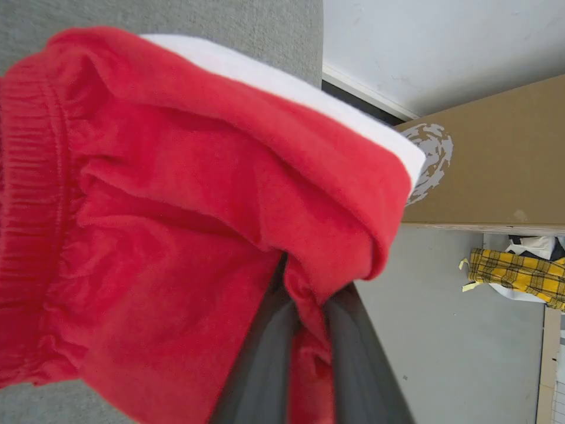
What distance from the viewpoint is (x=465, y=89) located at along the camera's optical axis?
0.55m

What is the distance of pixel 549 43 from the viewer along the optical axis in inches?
15.56

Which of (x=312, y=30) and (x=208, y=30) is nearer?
(x=208, y=30)

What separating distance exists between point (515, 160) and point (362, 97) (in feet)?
1.09

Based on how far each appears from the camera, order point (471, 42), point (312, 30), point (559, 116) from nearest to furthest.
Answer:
1. point (312, 30)
2. point (559, 116)
3. point (471, 42)

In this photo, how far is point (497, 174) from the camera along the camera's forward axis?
1.371 ft

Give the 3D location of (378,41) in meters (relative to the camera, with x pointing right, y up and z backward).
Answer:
(0.159, 0.284, -0.465)

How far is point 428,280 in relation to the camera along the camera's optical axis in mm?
732

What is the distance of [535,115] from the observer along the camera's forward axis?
0.39 metres

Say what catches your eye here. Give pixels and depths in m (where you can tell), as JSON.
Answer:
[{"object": "cardboard box", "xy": [524, 170], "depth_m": 0.382}, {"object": "garment", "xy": [159, 205]}]

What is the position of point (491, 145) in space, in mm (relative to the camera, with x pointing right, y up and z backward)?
(342, 109, -441)

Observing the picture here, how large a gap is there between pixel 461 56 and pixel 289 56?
0.43m

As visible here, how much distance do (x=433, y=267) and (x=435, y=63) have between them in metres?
0.50

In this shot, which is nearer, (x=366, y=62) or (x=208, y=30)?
(x=208, y=30)

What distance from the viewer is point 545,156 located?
0.36 meters

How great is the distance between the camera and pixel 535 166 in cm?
37.1

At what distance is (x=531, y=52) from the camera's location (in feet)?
1.37

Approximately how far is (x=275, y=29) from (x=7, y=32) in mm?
146
